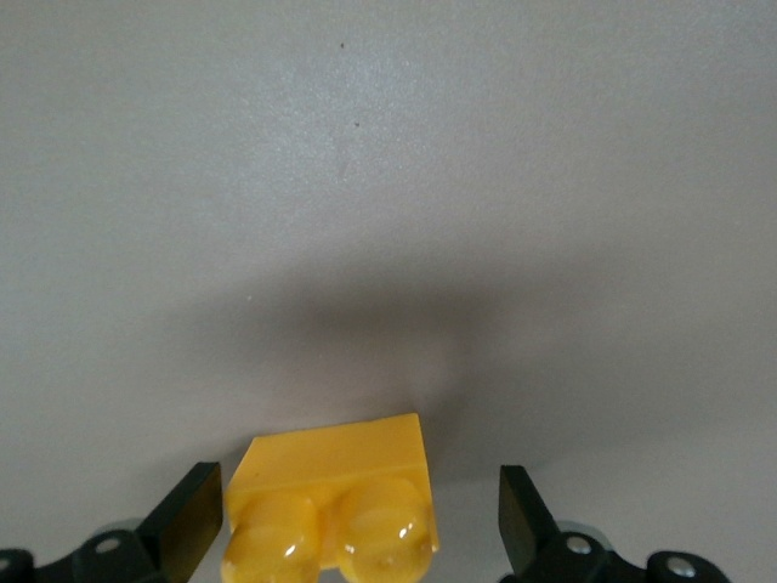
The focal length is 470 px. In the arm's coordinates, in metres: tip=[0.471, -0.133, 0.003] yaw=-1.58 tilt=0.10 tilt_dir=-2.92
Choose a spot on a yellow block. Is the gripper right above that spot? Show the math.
Yellow block: pixel (330, 503)
Spot straight below the gripper: (362, 474)
Gap right in the picture ≈ -0.008 m
Gap up in the picture ≈ 0.006 m (as if seen from straight overhead; perspective puts the point's pixel below the landing spot)
Picture right, in the arm's axes = (cos(yaw), sin(yaw)) = (cos(-1.58), sin(-1.58)) = (-0.009, -1.000)
Picture up, in the arm's axes = (-sin(yaw), cos(yaw)) = (1.000, -0.009)
Move = gap right × picture right + gap up × picture up = -0.008 × (-0.009, -1.000) + 0.006 × (1.000, -0.009) = (0.006, 0.008) m
Target = tip + move = (0.471, -0.133) + (0.006, 0.008) = (0.477, -0.125) m
Length of the move = √(0.006² + 0.008²) = 0.010 m
Lined up (within 0.02 m)? 0.010 < 0.02, so yes
